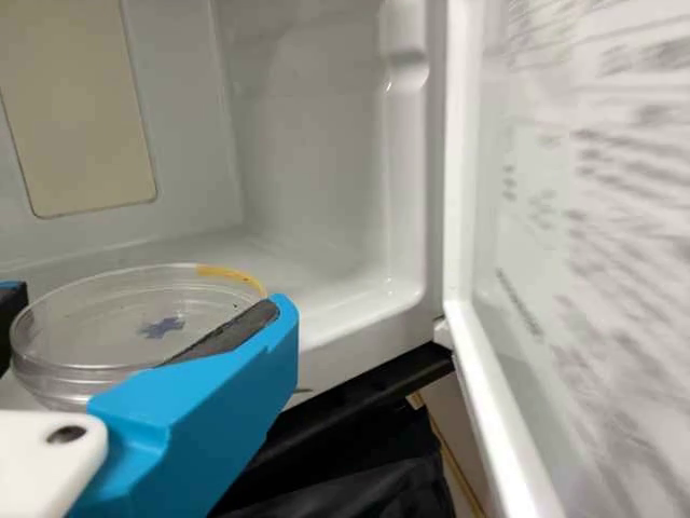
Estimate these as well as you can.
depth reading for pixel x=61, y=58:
378 mm
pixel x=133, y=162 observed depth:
432 mm
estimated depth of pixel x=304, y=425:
277 mm
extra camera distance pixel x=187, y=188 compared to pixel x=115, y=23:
79 mm
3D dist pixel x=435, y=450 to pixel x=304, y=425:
89 mm
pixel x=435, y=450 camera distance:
307 mm
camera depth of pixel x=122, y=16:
395 mm
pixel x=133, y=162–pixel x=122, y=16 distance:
117 mm
